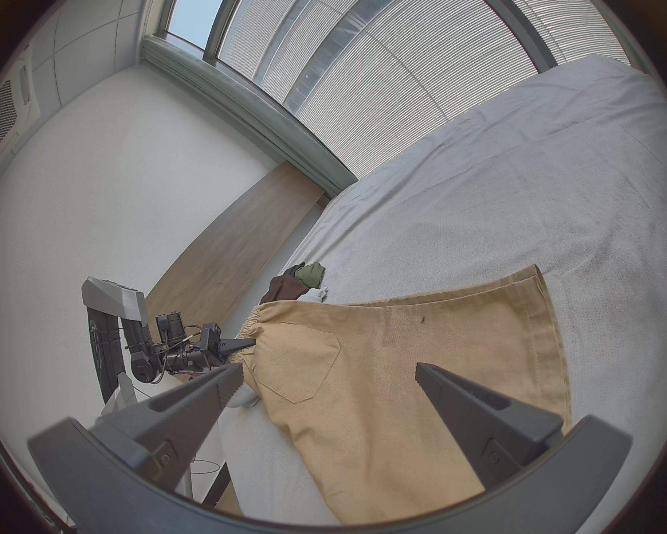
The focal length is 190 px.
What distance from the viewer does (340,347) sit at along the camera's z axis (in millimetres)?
278

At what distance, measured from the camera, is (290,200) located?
48.29 inches

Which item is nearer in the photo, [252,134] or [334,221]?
[334,221]

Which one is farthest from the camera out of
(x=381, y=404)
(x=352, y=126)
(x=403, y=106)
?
(x=352, y=126)

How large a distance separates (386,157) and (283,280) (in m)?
1.02

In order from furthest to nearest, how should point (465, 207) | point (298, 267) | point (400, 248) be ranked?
point (298, 267)
point (400, 248)
point (465, 207)

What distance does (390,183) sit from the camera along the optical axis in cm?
67.2

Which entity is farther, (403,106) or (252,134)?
(252,134)

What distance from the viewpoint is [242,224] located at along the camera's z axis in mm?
1010

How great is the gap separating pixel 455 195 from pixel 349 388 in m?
0.38

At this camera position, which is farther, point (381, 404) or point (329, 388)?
point (329, 388)

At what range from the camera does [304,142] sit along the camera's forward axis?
1.12m

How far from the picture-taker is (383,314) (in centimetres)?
26.7

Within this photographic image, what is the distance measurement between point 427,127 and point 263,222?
1.10m

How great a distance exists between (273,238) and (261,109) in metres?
0.89

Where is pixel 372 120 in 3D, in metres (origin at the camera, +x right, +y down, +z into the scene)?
(0.239, -0.874, 0.947)

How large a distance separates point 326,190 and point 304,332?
4.180ft

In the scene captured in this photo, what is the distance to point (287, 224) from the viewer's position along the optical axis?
1164 millimetres

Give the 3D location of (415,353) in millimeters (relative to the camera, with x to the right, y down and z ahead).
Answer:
(95, 99, 196)

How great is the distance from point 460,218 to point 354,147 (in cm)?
111.4

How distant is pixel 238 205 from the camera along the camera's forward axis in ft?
3.36

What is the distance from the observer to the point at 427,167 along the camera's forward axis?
50.0 centimetres

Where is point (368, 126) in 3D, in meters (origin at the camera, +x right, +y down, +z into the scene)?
(0.218, -0.857, 0.990)
